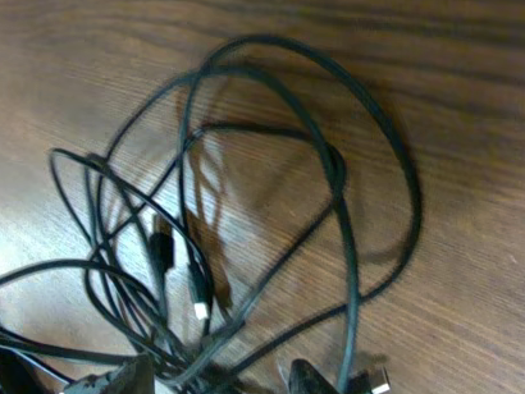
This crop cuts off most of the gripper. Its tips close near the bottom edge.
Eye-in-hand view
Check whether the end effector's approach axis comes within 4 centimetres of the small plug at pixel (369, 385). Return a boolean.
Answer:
False
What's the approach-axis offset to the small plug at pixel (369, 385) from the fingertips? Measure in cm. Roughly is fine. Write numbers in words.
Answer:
Five centimetres
